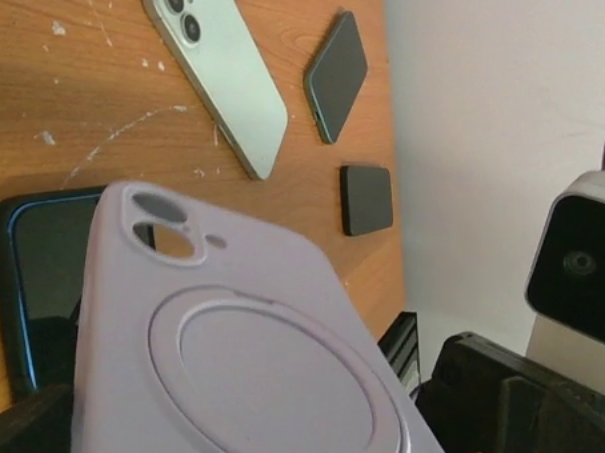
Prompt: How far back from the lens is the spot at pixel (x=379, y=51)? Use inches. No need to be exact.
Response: The distance between the lens and the spot at pixel (x=379, y=51) is 26 inches.

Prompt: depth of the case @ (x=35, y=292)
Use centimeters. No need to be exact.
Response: The distance from the camera to the case @ (x=35, y=292) is 19 centimeters.

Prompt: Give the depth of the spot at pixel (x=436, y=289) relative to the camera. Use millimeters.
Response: Along the camera's viewing axis, the spot at pixel (x=436, y=289) is 749 millimeters out.

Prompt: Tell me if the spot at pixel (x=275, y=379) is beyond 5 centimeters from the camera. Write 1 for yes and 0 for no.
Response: 1

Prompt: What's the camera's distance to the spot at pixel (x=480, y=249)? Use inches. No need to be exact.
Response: The depth of the spot at pixel (x=480, y=249) is 28 inches.

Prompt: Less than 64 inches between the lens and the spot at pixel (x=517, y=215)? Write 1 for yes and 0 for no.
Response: 1

